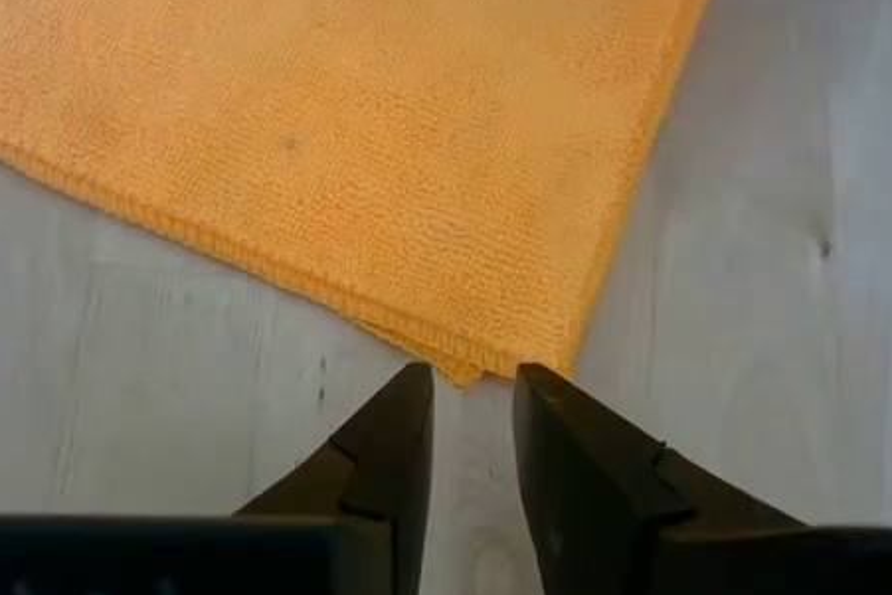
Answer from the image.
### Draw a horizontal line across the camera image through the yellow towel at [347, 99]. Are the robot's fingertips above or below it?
Below

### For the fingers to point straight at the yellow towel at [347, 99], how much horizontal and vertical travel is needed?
2.7 cm left, 4.4 cm up

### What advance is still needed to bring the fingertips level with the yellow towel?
About 7.8 cm

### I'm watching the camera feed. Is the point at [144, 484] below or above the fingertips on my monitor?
Below

